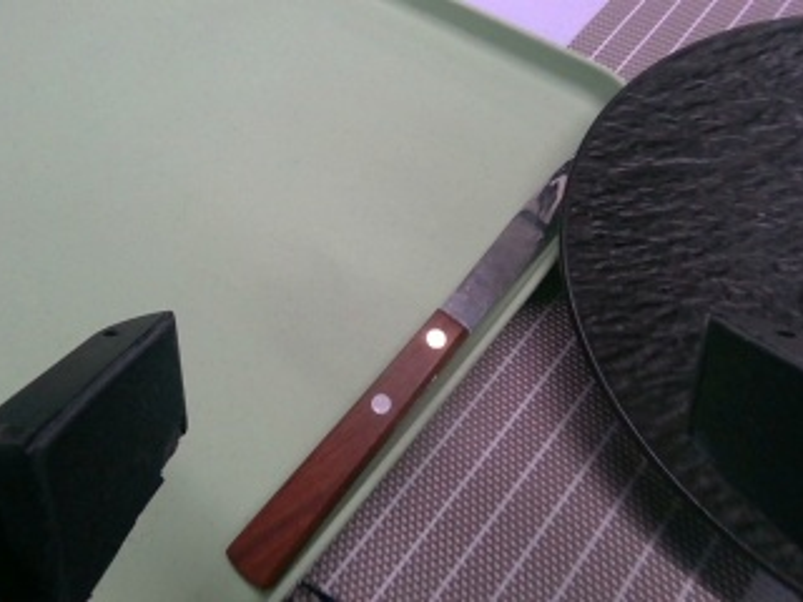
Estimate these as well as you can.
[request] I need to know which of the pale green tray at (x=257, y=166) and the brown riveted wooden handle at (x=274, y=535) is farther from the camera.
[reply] pale green tray
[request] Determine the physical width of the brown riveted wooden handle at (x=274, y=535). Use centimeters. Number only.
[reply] 1.3
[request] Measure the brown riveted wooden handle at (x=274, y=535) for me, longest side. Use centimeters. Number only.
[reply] 9.6
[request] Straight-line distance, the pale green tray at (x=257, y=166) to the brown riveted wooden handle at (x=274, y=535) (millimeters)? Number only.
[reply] 144
